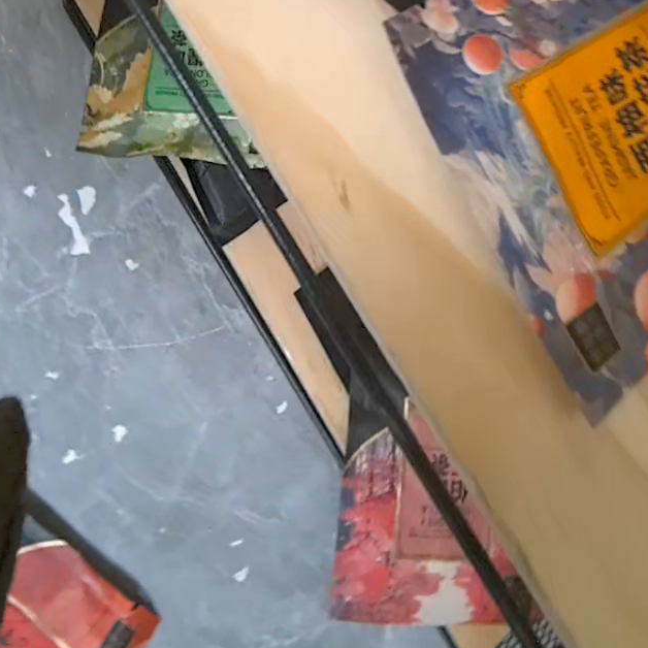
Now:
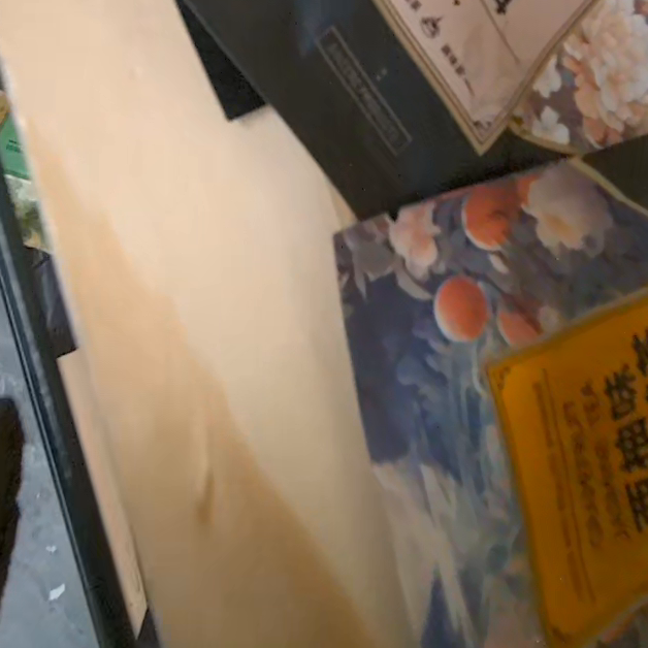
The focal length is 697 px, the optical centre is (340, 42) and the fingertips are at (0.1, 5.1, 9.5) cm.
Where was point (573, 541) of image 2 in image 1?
[595, 184]
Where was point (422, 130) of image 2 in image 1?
out of view
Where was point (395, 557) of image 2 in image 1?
[470, 206]
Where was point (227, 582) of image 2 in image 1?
[368, 238]
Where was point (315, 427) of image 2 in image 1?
[401, 142]
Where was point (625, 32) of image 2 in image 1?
out of view
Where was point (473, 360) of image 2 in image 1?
[498, 84]
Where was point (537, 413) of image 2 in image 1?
[551, 108]
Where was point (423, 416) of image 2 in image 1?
[471, 123]
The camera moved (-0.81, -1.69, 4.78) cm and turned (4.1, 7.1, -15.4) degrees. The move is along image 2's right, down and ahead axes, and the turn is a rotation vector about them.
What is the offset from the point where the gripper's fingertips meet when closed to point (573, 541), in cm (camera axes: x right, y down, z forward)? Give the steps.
In image 1: (595, 184)
Lens distortion: small
With the camera's turn undone = (595, 184) rotated by (-4.1, -7.1, 15.4) degrees = (454, 282)
Shift in y = 282 − 541 = -259 px
Pixels from centre = 282 − 42 = 240 px
Depth = (focal length × move down − pixels from centre × move ahead) ÷ shift = (697 × (-1.69) − 240 × 4.78) ÷ (-259) = (-1177.93 − 1147.2) ÷ (-259) = -2325.13 ÷ (-259) = 9.0 cm
Right of the camera ≈ 3.0 cm
Down from the camera ≈ 6.0 cm
From the fingertips = (right, down, depth) − fingertips = (3.0, 6.0, 9.0) − (0.1, 5.1, 9.5) = (2.9, 0.9, -0.5) cm
Is that point where the fingertips would close? maybe
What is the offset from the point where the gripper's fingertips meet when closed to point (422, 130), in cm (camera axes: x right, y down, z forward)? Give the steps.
In image 1: out of view, so can't triangulate
Estimated depth ≈ 10.1 cm
Right of the camera = (x − centre x) × depth ÷ focal length = (422 − 340) × 10.1 ÷ 697 = 1.2 cm
Down from the camera = (y − centre y) × depth ÷ focal length = (130 − 42) × 10.1 ÷ 697 = 1.3 cm
From the fingertips = (right, down, depth) − fingertips = (1.2, 1.3, 10.1) − (0.1, 5.1, 9.5) = (1.1, -3.8, 0.6) cm
Is that point where the fingertips would close? no
